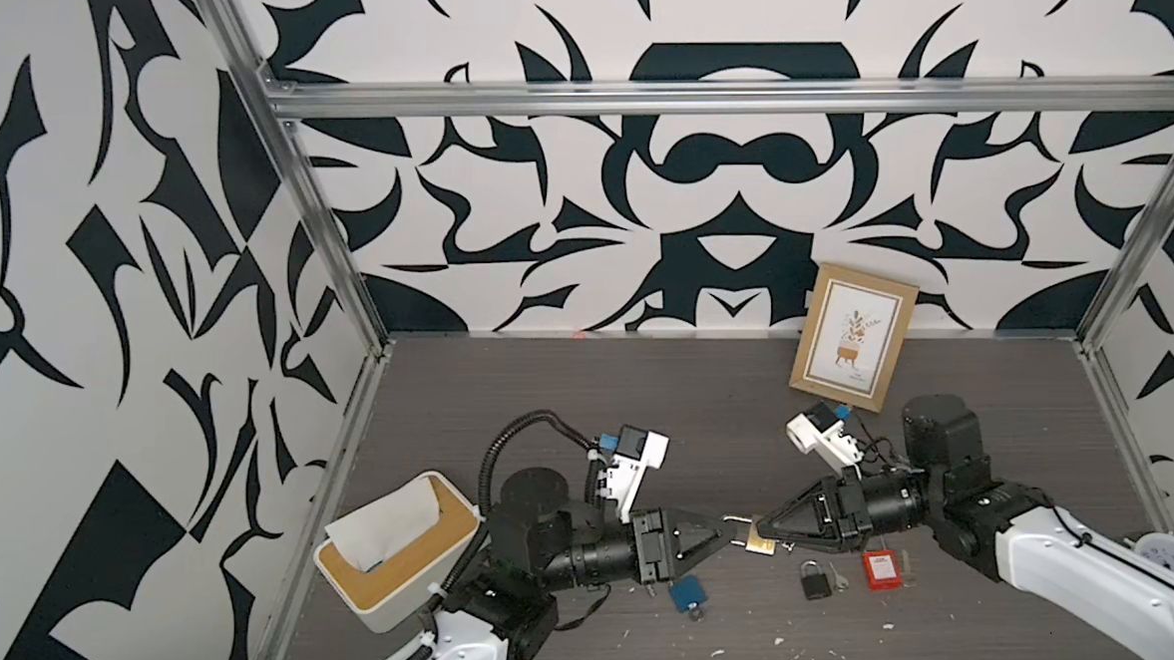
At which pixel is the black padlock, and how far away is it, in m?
(815, 582), 0.963 m
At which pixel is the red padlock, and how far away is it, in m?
(882, 569), 0.961 m
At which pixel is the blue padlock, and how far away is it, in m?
(688, 593), 0.952 m
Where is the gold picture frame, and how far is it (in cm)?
(854, 333), 111.8 cm
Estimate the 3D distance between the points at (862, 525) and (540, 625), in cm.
29.5
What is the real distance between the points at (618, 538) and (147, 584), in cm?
49.7
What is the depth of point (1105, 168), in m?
1.05
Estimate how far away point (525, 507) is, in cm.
61.6
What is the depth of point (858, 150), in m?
1.04
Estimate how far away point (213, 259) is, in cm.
88.0
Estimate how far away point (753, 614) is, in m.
0.93
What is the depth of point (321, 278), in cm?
115.0
